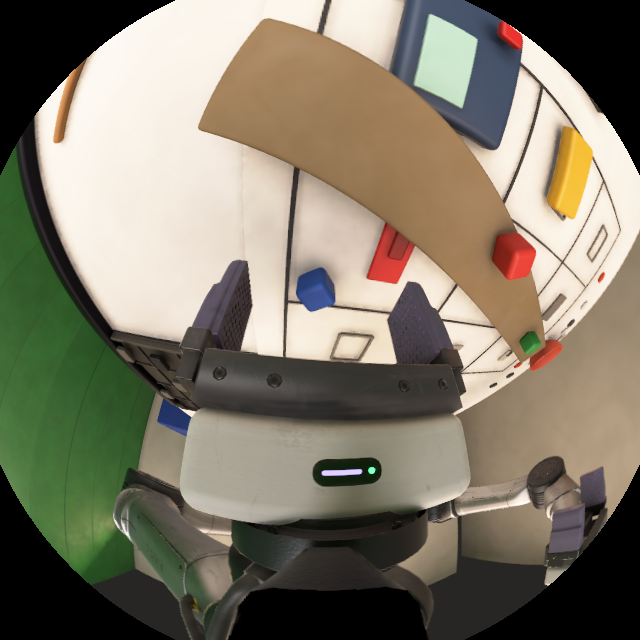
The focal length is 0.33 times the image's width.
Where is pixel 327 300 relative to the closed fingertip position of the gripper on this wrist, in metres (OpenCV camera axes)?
(0.002, 0.001, 0.046)

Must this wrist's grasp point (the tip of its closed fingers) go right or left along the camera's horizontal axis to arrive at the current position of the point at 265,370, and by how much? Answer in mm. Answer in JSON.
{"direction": "left", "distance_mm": 21}

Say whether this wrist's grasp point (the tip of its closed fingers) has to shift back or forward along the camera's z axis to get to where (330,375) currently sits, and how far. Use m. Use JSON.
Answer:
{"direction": "back", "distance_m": 0.065}

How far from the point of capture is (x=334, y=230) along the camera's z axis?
156 mm

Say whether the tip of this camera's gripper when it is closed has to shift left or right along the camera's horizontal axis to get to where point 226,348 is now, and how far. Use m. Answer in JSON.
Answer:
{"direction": "left", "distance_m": 0.047}

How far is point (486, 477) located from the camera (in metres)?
1.30

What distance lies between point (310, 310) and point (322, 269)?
3.7 centimetres

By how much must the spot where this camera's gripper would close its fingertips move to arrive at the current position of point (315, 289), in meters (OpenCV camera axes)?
(-0.008, -0.007, 0.037)

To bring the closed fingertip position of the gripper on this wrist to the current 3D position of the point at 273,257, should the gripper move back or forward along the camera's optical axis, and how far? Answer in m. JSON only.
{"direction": "forward", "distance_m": 0.045}

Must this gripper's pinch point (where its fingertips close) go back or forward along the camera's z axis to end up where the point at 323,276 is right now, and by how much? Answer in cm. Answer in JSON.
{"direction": "forward", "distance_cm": 4.1}

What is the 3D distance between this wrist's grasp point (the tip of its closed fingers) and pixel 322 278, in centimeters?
4.3

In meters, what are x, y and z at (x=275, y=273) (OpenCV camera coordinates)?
(-0.041, -0.043, 0.189)

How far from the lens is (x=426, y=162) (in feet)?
0.27

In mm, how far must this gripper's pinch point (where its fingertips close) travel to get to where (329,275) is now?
65

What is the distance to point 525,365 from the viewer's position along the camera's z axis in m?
0.39

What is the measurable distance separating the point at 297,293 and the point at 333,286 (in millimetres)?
35

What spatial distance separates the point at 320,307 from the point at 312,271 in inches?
1.26

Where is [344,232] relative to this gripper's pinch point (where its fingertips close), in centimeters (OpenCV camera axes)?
(1.5, -5.2, 2.7)

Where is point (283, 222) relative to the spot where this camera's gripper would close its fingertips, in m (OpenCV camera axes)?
(-0.032, -0.059, 0.020)

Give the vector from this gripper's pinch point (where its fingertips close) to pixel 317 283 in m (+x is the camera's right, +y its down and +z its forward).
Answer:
(-0.006, -0.012, 0.036)
